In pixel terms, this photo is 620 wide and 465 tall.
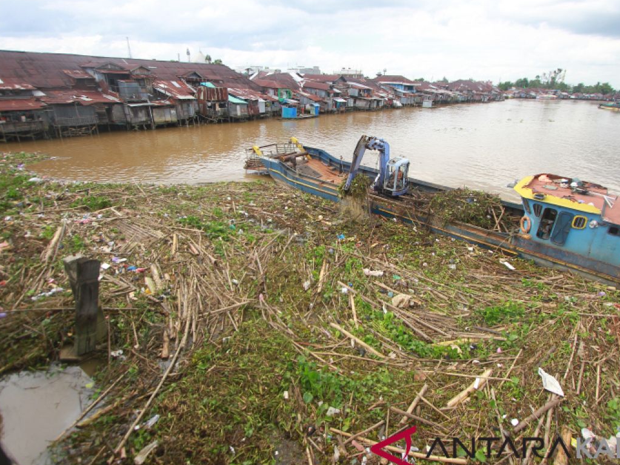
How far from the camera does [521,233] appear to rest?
9.44 metres

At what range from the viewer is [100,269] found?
787 centimetres

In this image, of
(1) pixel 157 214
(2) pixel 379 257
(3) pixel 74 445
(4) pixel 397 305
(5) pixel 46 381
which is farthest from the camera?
(1) pixel 157 214

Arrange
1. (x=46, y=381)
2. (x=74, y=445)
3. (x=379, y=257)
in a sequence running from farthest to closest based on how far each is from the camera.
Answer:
(x=379, y=257)
(x=46, y=381)
(x=74, y=445)

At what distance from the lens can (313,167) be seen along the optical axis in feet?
56.0

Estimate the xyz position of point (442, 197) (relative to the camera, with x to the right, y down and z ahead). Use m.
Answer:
(4.56, -1.20, 10.98)

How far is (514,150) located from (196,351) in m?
32.6

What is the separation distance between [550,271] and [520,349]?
14.0ft

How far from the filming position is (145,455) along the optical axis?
433 centimetres

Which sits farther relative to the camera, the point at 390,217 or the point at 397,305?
the point at 390,217

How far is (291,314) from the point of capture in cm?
696

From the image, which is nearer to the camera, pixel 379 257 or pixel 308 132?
pixel 379 257

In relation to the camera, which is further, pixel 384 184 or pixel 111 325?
pixel 384 184

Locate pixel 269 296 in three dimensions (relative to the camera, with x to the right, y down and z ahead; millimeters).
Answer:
(-889, 1437, 7433)

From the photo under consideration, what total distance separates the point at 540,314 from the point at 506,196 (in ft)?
43.6

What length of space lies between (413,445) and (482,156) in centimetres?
2742

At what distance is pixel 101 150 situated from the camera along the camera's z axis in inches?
1018

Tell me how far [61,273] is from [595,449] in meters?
10.2

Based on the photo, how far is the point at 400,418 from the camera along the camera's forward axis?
15.5ft

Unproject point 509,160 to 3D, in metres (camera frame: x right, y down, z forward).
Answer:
(16.06, -5.81, 25.49)

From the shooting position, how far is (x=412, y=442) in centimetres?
445

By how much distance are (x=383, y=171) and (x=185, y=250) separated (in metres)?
7.46

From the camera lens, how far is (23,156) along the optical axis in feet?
72.2
